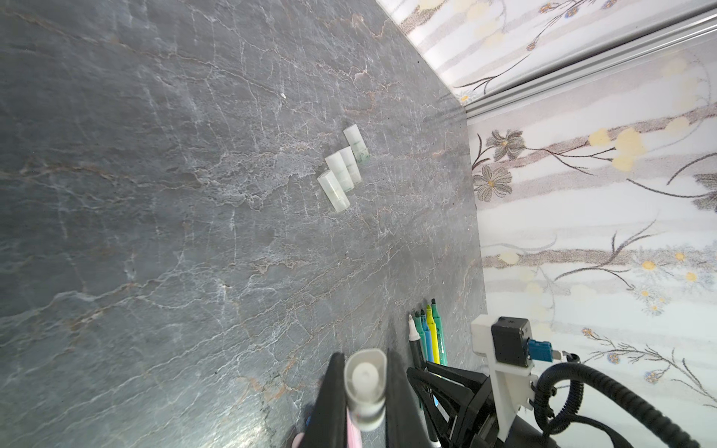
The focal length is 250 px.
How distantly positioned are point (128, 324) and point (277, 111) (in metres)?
0.160

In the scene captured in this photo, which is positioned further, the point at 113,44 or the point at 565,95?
the point at 565,95

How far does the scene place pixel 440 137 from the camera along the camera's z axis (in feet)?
1.643

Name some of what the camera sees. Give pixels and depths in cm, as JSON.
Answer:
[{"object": "cap", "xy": [365, 382], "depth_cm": 7.9}]

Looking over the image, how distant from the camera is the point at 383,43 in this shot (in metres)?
0.358

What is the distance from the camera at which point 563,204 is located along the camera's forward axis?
633 millimetres

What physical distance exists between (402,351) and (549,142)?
64.6 cm

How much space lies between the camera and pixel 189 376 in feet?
0.457

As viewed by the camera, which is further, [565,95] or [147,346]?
[565,95]

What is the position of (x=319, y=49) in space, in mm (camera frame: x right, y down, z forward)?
(-48, -161, 251)

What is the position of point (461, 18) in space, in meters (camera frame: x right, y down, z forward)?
(0.173, -0.348, 0.460)

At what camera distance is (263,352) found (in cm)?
17.4

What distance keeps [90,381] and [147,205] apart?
77 mm

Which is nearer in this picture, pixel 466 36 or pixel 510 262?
pixel 466 36

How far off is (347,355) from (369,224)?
127mm

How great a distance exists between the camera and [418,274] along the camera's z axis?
0.368 m

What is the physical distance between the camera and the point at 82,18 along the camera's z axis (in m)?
0.121

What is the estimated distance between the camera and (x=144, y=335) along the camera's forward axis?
126 mm
